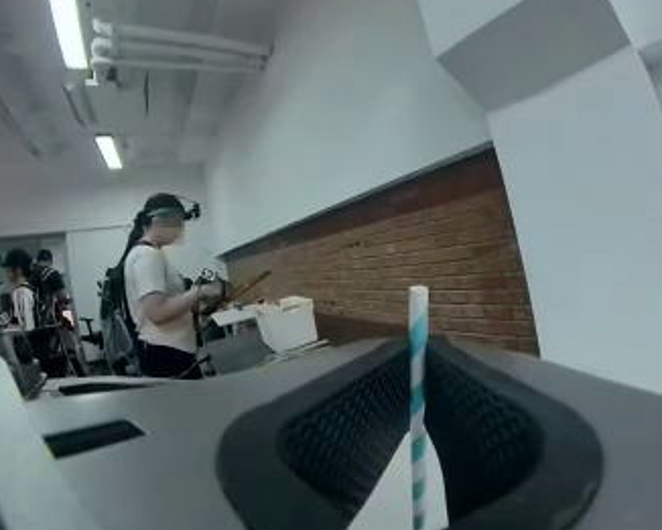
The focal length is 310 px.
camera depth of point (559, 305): 61.8 centimeters
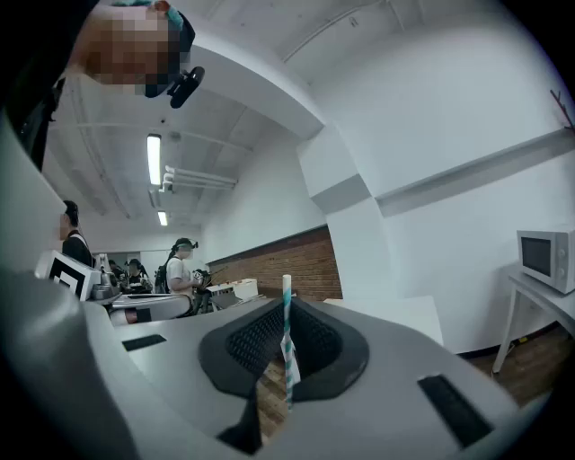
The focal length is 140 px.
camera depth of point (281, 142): 159.2 centimeters
